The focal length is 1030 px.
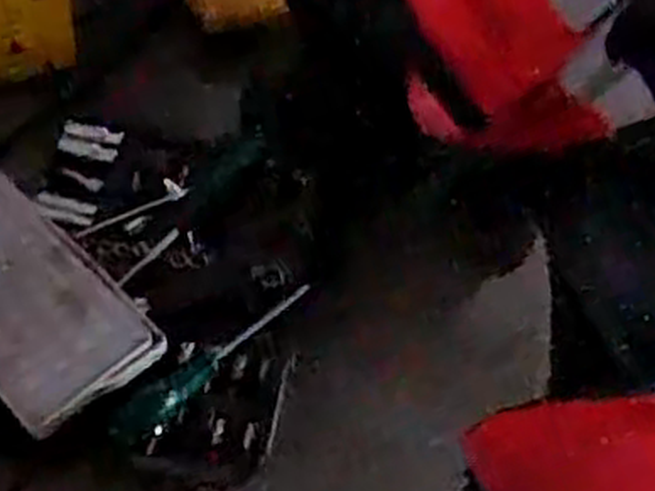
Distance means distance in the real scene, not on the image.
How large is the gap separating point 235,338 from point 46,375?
0.145 m

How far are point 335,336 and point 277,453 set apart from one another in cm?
10.0

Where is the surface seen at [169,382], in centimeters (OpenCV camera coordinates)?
(-11.7, 10.1, 76.3)

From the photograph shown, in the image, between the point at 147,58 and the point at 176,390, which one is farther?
the point at 147,58

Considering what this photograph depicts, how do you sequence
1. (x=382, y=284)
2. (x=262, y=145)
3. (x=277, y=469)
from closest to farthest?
1. (x=277, y=469)
2. (x=382, y=284)
3. (x=262, y=145)

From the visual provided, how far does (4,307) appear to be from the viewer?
2.449 feet

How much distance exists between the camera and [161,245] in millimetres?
824

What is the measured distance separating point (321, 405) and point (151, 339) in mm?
135

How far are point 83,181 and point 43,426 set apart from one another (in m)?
0.223

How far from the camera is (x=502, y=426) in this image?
0.966ft

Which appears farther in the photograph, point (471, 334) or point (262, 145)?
point (262, 145)

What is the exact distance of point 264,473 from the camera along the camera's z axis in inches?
29.11

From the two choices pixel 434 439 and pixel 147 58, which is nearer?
pixel 434 439

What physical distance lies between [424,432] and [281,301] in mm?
151

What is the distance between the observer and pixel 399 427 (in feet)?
2.493

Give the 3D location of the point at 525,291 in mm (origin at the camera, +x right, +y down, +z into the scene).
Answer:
(151, 35, 788)

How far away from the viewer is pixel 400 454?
0.751 metres

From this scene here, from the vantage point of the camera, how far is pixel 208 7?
0.918m

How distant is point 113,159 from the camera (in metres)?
0.870

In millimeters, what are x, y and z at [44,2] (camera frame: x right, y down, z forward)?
(-233, -200, 837)

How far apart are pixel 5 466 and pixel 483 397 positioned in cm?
34.7

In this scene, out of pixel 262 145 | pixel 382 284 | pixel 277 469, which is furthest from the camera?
pixel 262 145

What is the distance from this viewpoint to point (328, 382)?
0.771 m
